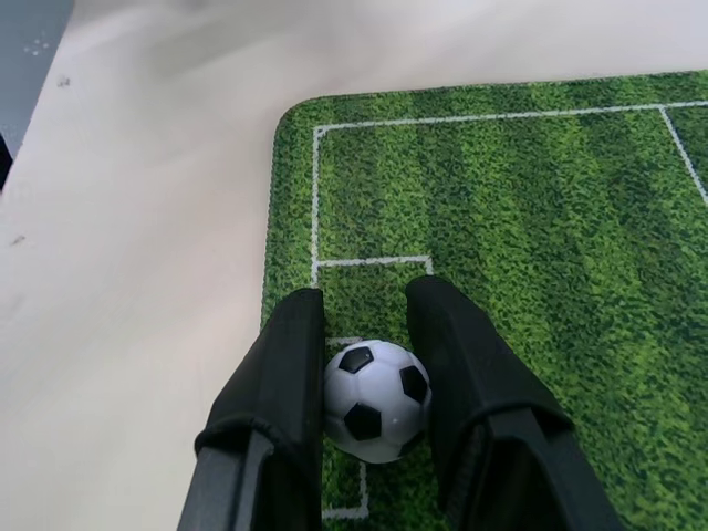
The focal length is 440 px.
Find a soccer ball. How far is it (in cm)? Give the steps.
Location: (376, 399)
Opposite edges: (377, 340), (377, 464)
Apparent size = 464 - 340 = 124 px
Real size ≈ 2.2 cm
Depth = focal length · real size / apparent size = 440 · 2.2 / 124 = 7.8 cm
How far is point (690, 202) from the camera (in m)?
0.117
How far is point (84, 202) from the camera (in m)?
0.134
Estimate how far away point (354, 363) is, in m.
0.079
